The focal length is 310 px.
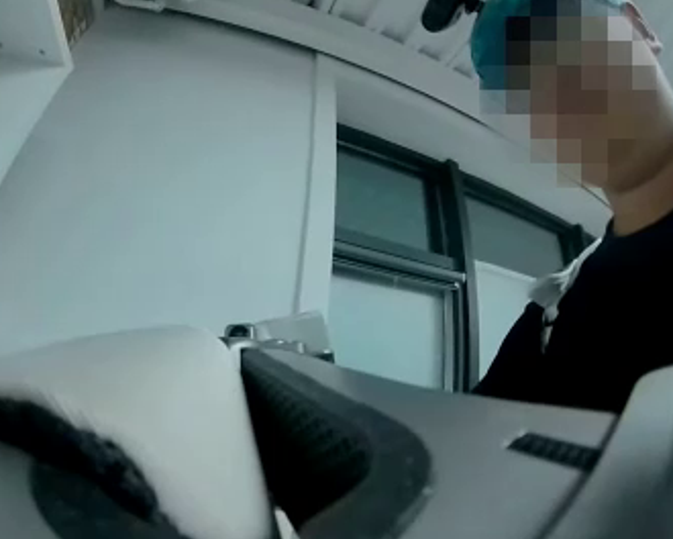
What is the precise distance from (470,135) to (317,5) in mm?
1089

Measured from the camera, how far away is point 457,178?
189.1cm

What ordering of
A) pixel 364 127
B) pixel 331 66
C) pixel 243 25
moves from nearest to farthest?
1. pixel 243 25
2. pixel 331 66
3. pixel 364 127

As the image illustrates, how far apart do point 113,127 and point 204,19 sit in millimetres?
788

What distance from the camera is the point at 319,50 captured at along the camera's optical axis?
123.3cm

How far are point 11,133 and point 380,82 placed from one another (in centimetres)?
149.4

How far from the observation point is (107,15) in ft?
2.61

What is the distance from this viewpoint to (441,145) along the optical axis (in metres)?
1.78

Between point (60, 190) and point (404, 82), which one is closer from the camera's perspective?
point (60, 190)

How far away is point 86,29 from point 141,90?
492mm

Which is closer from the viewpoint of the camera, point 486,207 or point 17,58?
point 17,58

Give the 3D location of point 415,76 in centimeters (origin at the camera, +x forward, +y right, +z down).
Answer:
(137.4, 43.7, -90.2)

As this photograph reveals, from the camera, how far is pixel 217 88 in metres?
0.96

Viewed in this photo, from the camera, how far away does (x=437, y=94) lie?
1.45 m

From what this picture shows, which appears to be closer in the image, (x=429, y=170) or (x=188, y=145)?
(x=188, y=145)

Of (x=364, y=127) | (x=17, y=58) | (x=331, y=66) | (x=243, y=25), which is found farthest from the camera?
(x=364, y=127)

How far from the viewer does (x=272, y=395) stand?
101mm

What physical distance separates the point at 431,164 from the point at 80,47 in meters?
1.99

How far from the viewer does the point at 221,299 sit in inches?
31.77

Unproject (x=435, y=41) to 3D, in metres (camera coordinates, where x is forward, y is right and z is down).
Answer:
(1.417, 0.607, -1.144)

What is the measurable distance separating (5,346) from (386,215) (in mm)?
1724

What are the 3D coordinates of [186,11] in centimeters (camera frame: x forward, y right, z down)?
(94.3, -58.8, -114.0)

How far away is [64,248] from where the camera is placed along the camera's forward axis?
1.994 feet
